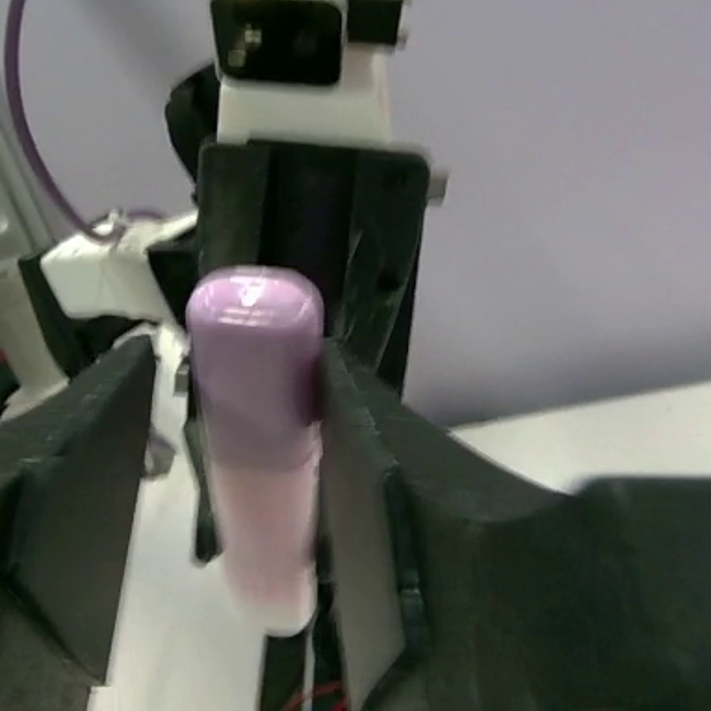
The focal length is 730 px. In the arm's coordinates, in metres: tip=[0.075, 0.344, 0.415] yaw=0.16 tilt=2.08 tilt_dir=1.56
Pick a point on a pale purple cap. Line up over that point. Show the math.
Pale purple cap: pixel (255, 320)
Where the gripper would land: (289, 511)
Offset right in the image ≈ 0.008 m, ignoring height (the point only appears left of the landing spot because of the viewpoint)
Offset up in the image ≈ -0.017 m, ignoring height (the point only appears above the landing spot because of the viewpoint)
Image right, in the arm's axes = (cos(yaw), sin(yaw)) = (cos(0.16), sin(0.16)) = (0.987, 0.159)
Image up, in the arm's axes = (-sin(yaw), cos(yaw)) = (-0.159, 0.987)
Move = offset right × image right + offset up × image up = 0.008 × (0.987, 0.159) + (-0.017) × (-0.159, 0.987) = (0.011, -0.016) m
New position = tip + move = (0.075, 0.344) + (0.011, -0.016) = (0.086, 0.328) m
Distance to move = √(0.011² + (-0.016)²) = 0.019 m
Lined up before moving (within 0.02 m)? 0.019 < 0.02, so yes
